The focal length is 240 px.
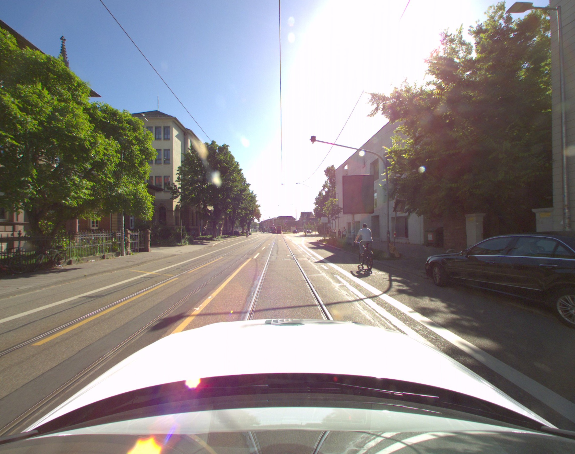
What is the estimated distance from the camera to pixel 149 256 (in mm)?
14978

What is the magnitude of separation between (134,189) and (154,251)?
7.11 m

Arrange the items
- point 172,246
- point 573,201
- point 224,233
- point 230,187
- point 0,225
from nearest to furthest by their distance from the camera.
point 573,201
point 0,225
point 172,246
point 230,187
point 224,233

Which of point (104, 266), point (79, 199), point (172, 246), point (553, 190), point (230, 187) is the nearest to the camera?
point (553, 190)

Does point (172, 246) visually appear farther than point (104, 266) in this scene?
Yes

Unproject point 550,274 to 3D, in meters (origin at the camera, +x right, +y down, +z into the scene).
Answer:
(4.33, 0.78, 4.04)

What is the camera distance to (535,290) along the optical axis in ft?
14.0

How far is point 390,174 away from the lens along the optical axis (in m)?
15.9

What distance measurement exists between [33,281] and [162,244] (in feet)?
57.7

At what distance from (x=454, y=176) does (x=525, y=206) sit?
4568 millimetres

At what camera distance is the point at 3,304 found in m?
5.33

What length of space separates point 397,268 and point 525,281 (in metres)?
5.31

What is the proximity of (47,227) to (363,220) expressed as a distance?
31200mm

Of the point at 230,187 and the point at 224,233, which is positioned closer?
the point at 230,187

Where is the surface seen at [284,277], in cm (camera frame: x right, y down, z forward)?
(-12, 162, 775)

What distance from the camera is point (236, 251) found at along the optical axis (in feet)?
57.8

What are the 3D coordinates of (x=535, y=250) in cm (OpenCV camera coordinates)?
(477, 45, 472)

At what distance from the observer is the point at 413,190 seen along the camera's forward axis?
13.7 meters

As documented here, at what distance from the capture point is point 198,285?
669 centimetres

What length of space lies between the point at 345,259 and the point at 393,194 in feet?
17.5

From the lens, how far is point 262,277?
26.0 ft

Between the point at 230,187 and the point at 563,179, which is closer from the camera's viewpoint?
the point at 563,179

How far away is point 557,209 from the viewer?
8.65m
